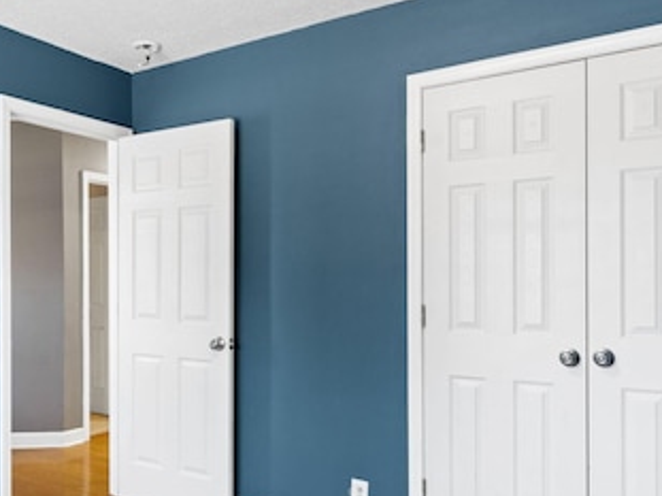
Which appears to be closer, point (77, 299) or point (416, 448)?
point (416, 448)

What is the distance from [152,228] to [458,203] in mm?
1637

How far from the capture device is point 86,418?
4873 mm

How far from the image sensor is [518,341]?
2.78 m

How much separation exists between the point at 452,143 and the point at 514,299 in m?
0.70

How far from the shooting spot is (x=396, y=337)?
2.99 meters

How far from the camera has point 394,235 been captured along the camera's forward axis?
3021 millimetres

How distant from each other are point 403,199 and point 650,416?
125 centimetres

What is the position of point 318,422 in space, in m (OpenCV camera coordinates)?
(-0.07, 0.85, 3.14)

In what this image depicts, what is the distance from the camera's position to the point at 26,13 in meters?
2.86

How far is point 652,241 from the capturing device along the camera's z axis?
2604 millimetres

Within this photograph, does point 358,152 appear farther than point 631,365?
Yes

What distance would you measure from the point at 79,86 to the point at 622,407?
2.96m

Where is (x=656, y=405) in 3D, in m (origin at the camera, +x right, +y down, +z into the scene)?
(1.14, 0.58, 2.58)

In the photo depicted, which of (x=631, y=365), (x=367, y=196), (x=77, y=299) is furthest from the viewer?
(x=77, y=299)

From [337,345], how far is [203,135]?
1.30m

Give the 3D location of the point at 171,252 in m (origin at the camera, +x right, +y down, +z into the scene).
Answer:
(-0.88, 0.02, 3.43)

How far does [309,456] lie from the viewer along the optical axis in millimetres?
3151

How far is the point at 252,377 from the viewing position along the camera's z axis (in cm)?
332

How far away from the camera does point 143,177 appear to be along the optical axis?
354cm

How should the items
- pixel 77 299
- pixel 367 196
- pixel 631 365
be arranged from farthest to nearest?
pixel 77 299 → pixel 367 196 → pixel 631 365

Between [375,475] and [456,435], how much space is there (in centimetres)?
43
